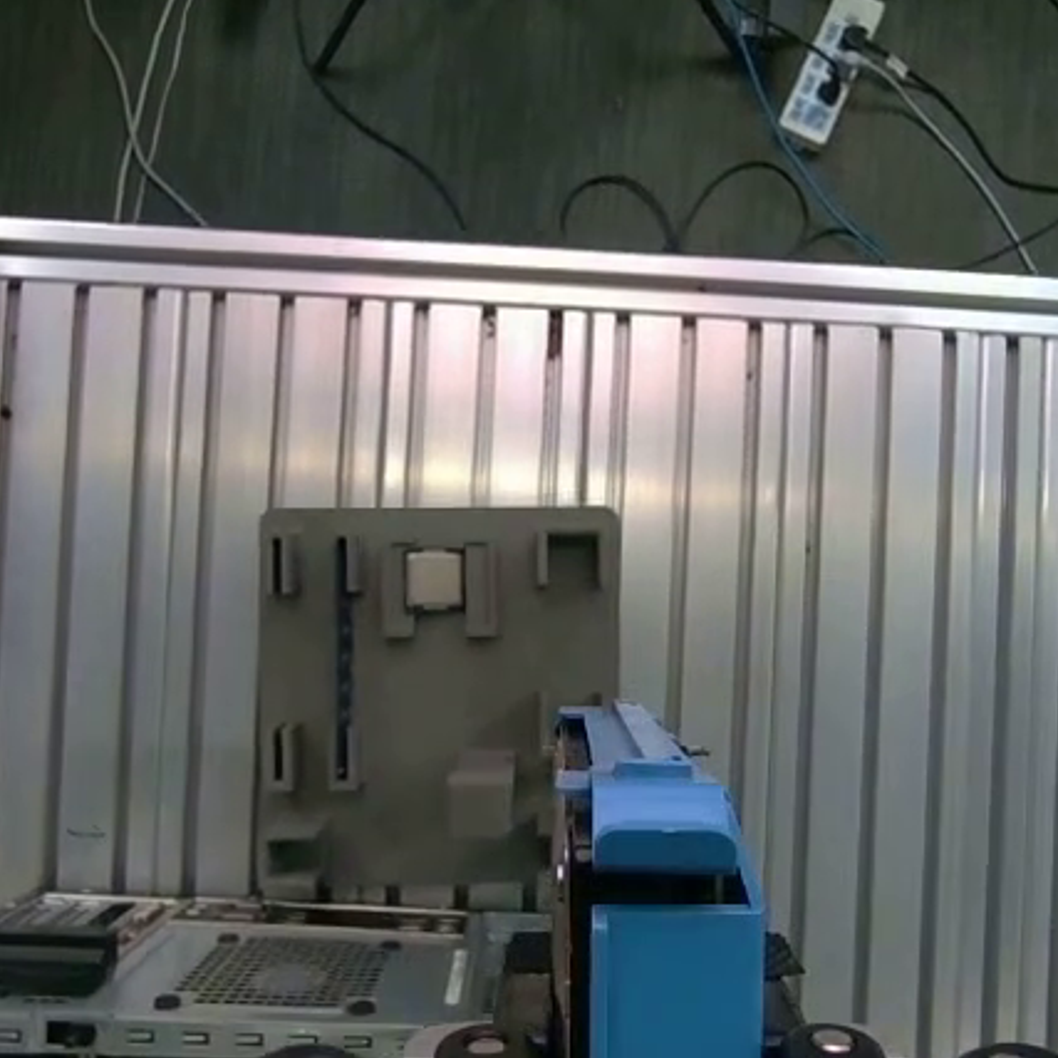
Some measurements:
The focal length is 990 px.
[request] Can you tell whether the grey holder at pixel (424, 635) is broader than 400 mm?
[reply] no
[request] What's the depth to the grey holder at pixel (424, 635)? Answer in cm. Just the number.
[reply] 57.0
